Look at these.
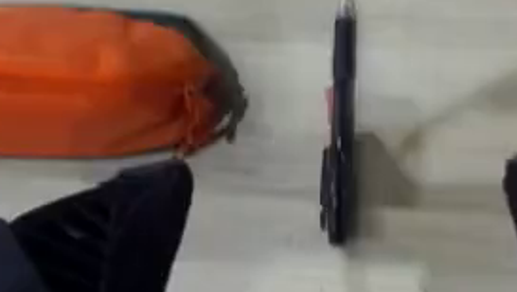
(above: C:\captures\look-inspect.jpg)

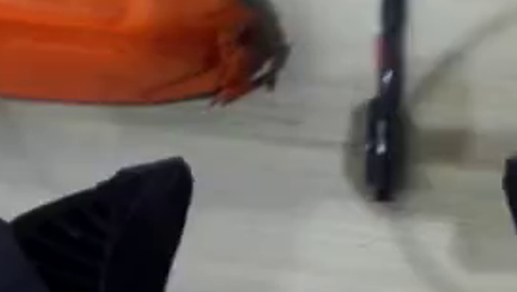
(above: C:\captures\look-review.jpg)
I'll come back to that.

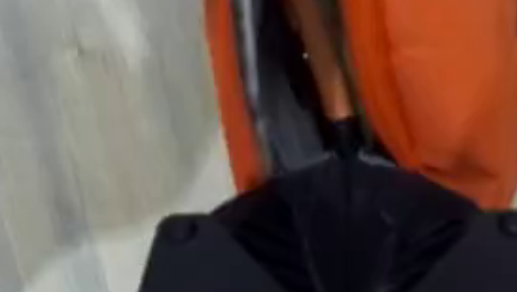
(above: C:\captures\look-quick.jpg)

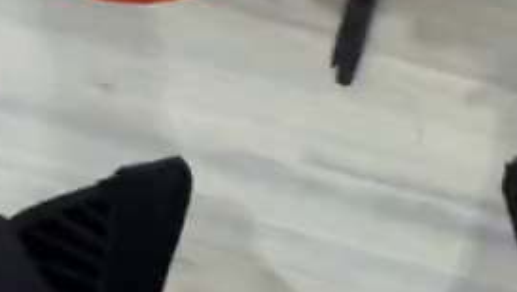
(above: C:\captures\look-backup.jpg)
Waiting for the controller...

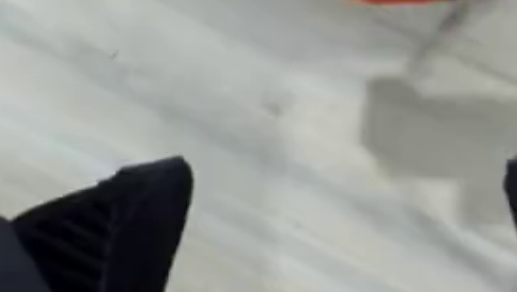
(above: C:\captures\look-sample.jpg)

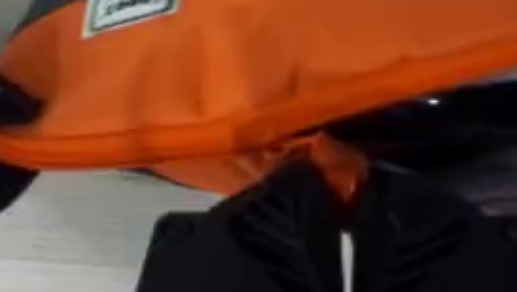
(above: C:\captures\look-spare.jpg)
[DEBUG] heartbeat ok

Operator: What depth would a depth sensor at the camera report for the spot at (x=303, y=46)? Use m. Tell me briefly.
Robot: Around 0.203 m.
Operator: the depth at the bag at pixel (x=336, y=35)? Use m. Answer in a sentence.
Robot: Its depth is about 0.200 m.
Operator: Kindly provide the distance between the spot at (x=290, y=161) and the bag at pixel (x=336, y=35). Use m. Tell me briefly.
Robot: roughly 0.040 m
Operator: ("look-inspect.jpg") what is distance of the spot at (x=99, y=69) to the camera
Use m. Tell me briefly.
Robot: Roughly 0.345 m from the viewpoint.
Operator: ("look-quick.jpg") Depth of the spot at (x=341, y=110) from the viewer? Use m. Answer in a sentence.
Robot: The camera is 0.190 m from the spot at (x=341, y=110).
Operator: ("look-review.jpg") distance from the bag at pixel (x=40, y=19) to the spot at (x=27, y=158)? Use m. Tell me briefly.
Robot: Roughly 0.148 m.
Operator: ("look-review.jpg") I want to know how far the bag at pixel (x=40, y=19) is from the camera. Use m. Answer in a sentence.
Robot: The depth is 0.320 m.
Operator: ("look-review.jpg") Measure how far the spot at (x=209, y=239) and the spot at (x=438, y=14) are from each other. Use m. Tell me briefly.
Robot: Best guess: 0.183 m.
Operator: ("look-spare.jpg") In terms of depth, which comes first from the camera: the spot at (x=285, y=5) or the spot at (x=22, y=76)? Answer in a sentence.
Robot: That's the spot at (x=285, y=5).
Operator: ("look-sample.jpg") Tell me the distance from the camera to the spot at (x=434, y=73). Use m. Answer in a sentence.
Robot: It's about 0.398 m away.
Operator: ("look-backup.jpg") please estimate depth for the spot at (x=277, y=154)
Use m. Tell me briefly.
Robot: 0.460 m, roughly.
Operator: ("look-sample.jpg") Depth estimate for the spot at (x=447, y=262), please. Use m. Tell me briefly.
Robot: Looks like 0.422 m.
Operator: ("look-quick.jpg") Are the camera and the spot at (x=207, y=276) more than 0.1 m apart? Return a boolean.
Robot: True
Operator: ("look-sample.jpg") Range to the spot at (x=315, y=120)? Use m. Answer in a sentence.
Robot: The camera is 0.430 m from the spot at (x=315, y=120).
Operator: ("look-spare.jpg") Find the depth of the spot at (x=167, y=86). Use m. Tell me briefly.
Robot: 0.219 m from the camera.
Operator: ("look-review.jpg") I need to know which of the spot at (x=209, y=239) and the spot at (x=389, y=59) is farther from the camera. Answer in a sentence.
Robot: The more distant is the spot at (x=209, y=239).
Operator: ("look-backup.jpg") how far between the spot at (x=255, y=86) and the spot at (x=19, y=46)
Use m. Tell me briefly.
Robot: About 0.150 m, straight-line.
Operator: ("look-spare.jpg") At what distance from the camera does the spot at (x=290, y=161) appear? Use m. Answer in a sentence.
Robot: That's 0.192 m.
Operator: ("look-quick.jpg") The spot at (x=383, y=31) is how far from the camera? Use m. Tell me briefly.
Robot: Around 0.186 m.
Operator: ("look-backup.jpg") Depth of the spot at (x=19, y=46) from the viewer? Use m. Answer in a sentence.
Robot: The depth is 0.457 m.
